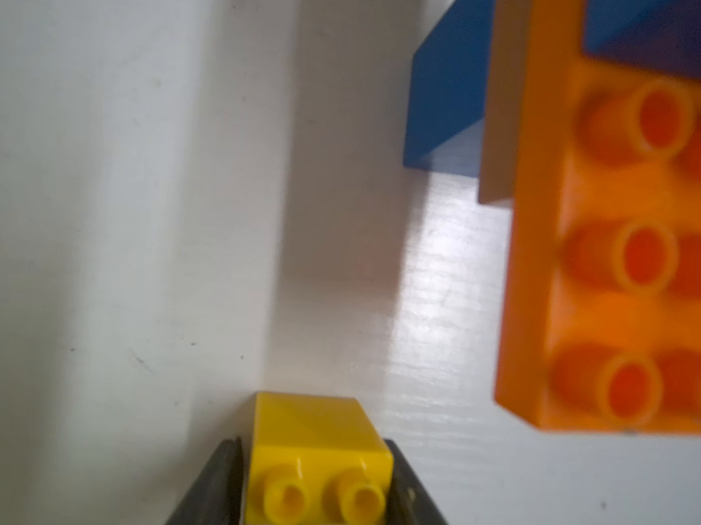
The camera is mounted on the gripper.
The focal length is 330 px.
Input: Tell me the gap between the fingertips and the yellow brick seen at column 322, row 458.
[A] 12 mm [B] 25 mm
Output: B
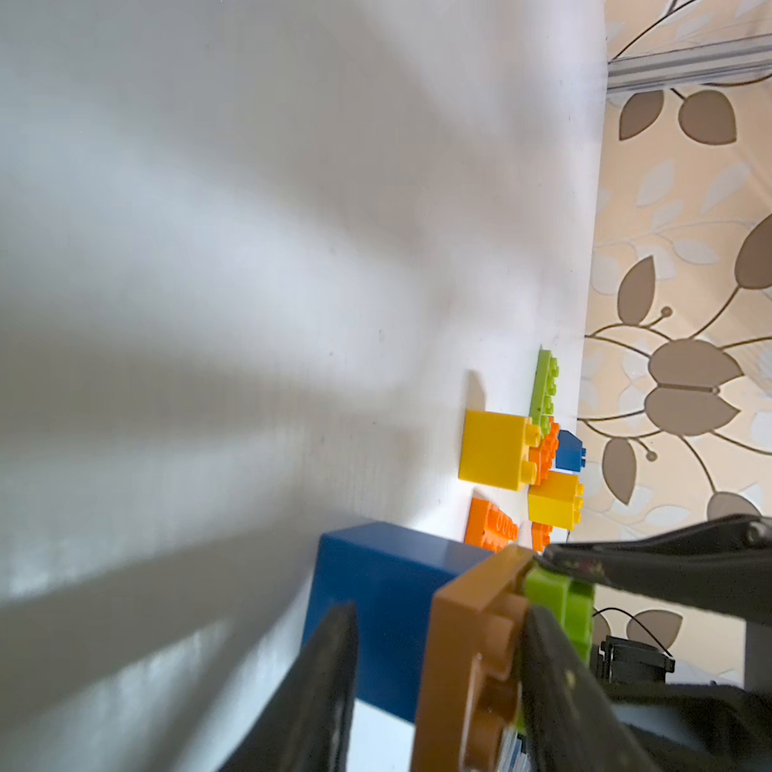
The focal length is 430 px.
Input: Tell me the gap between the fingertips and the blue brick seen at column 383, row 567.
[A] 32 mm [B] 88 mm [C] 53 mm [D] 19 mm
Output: D
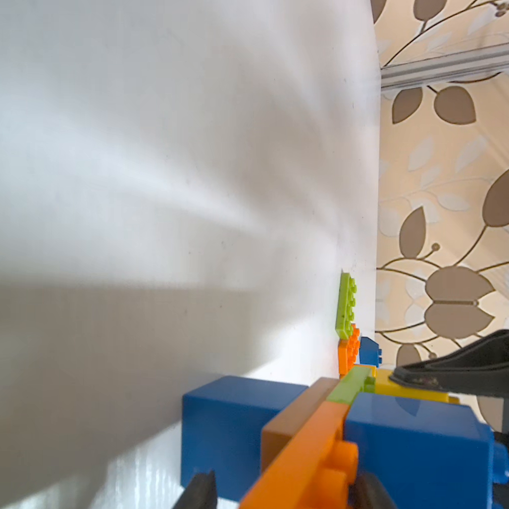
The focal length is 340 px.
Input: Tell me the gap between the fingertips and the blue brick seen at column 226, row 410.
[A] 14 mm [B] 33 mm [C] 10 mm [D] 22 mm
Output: B
